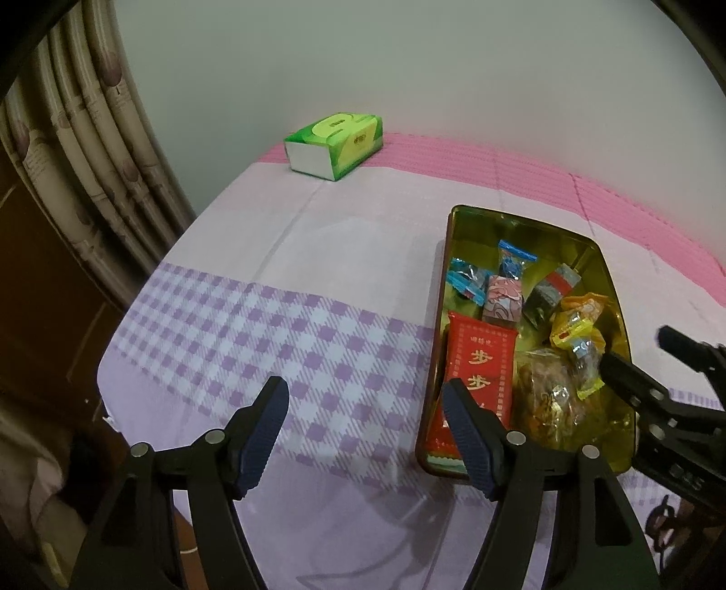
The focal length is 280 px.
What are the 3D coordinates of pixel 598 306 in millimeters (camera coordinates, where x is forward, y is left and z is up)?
(187, -214, 1)

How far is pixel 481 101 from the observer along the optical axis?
349mm

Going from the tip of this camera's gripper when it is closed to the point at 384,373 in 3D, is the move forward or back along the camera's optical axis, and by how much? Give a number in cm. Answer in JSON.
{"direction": "forward", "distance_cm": 8.6}

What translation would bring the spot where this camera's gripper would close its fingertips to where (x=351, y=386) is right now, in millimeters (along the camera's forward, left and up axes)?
(82, 9, -27)

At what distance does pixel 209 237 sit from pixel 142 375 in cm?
20.0

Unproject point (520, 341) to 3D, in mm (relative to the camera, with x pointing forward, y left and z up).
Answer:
(220, -141, -30)

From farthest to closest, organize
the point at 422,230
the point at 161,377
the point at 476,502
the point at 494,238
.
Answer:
the point at 422,230 > the point at 494,238 > the point at 161,377 > the point at 476,502

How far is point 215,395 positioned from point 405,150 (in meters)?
0.443

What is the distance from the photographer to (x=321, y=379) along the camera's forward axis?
0.216 metres

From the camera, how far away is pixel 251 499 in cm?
16.5

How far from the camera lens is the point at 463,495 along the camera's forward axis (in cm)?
15.9

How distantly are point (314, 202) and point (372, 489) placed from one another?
0.329 meters

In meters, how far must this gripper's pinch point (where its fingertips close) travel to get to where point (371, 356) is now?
0.095

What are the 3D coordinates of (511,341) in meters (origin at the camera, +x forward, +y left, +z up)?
(0.192, -0.114, -0.027)

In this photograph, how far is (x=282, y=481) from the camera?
6.81 inches

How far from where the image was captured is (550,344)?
7.72 inches

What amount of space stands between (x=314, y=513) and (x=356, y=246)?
0.254 m

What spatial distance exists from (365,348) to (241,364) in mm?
111

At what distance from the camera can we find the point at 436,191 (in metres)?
0.344

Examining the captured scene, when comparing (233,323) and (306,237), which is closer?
(233,323)

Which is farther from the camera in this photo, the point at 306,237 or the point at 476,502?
the point at 306,237

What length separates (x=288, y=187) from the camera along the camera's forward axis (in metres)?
0.372

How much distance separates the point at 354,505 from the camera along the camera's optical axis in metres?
0.162

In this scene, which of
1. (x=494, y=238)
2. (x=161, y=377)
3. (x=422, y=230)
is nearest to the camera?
(x=161, y=377)

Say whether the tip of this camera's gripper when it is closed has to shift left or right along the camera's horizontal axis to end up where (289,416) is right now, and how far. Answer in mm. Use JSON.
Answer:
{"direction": "left", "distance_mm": 57}

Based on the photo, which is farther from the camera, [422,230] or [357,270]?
[422,230]

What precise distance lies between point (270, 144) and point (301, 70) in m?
0.212
